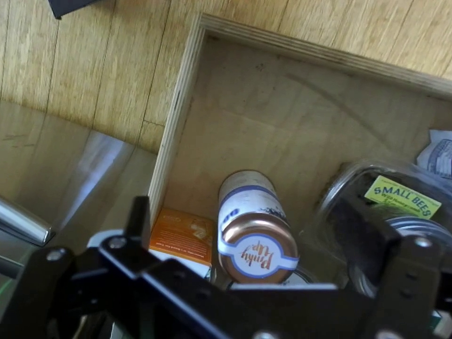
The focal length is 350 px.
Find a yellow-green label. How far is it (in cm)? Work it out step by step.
Location: (403, 197)
Opposite edges: (371, 185), (434, 214)
Span in pixels = √((434 − 371)² + (214 − 185)²) = 69 px
Physical span ≈ 6.6 cm
Depth = focal length × physical span / span in pixels = 350 × 6.6 / 69 = 33.5 cm
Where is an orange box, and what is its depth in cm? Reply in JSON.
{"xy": [182, 235], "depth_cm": 37.7}
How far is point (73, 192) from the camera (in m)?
0.60
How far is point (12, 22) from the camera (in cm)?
92.2
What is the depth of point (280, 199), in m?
0.41
